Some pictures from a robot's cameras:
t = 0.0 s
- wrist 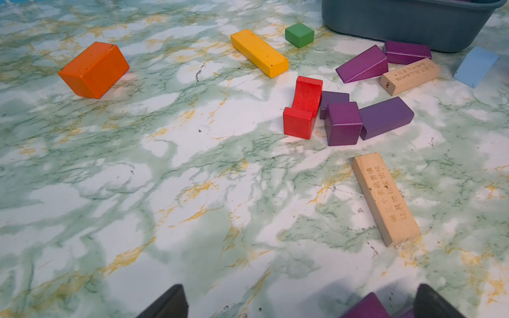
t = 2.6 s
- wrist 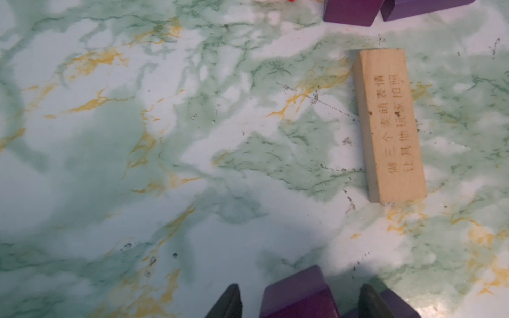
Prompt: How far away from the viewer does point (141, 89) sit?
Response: about 14.1 cm

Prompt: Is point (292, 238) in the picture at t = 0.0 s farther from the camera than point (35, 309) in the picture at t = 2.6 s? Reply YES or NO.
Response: YES

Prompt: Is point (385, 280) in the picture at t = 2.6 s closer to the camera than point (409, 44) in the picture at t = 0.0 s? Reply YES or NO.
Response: YES

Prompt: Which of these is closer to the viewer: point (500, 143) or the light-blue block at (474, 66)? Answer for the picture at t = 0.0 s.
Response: point (500, 143)

